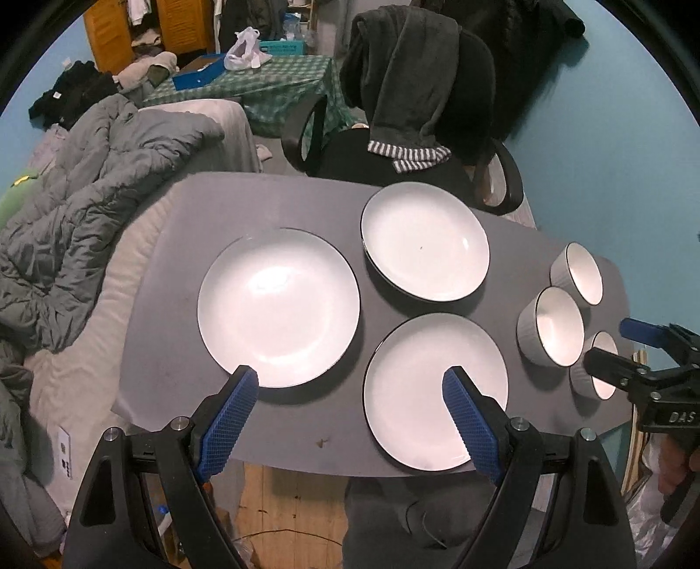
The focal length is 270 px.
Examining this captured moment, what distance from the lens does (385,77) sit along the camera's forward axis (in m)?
0.569

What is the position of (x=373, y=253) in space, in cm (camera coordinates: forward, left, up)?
(30.6, -2.8, 4.8)

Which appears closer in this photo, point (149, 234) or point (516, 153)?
point (149, 234)

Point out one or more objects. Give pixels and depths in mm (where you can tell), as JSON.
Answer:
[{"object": "black office chair", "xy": [350, 157], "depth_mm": 682}, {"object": "grey duvet", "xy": [79, 210]}, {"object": "blue wall", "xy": [613, 153]}, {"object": "grey table", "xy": [210, 210], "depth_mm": 327}]

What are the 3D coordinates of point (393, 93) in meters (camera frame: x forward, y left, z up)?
(0.611, -0.130, 0.581)

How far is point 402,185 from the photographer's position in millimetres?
331

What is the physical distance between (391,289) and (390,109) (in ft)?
2.110

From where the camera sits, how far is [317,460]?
9.56 inches

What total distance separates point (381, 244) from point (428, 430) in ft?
0.734

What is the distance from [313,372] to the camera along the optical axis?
9.82 inches

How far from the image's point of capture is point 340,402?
0.880 feet

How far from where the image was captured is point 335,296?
0.290 metres

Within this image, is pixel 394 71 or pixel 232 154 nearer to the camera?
pixel 394 71

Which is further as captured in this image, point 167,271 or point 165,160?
point 165,160

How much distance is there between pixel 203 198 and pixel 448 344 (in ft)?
1.252

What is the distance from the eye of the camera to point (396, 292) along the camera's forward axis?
0.318 metres

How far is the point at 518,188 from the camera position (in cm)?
51.4

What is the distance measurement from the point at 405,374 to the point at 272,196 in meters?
0.286
